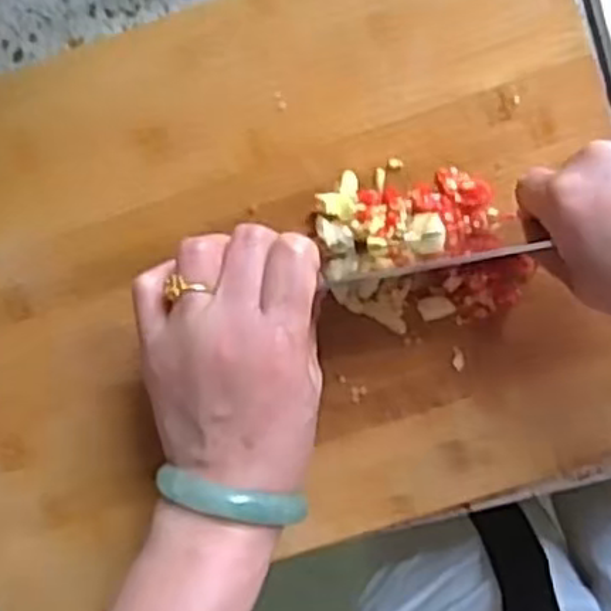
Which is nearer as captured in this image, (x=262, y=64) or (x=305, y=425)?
(x=305, y=425)

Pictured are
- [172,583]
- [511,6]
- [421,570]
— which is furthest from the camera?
[421,570]

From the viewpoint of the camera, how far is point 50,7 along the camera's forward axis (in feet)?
1.554

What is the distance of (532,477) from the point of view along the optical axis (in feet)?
1.511

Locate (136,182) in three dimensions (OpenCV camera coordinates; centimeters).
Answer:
(-8.9, -6.6, 45.8)

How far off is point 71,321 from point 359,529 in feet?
0.626

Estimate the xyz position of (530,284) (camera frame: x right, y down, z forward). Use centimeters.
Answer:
(11.8, -1.2, 44.7)

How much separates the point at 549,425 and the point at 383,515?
10.0cm

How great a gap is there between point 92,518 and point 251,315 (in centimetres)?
19.7

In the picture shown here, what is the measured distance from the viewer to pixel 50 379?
48.3 cm

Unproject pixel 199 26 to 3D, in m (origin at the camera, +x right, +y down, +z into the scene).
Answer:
(-0.055, -0.145, 0.438)

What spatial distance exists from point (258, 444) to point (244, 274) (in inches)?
2.77

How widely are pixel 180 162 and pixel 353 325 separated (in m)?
0.125

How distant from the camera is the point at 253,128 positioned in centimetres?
44.6

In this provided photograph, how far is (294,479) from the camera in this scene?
37.9 cm

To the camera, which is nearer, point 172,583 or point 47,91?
point 172,583

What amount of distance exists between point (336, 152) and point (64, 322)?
0.569ft

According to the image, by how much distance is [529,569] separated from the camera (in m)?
0.493

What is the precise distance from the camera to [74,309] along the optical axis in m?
0.476

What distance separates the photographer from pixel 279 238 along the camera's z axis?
368mm

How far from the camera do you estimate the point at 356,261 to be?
0.443 metres

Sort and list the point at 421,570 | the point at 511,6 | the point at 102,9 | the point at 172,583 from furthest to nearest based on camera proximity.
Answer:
the point at 421,570
the point at 102,9
the point at 511,6
the point at 172,583
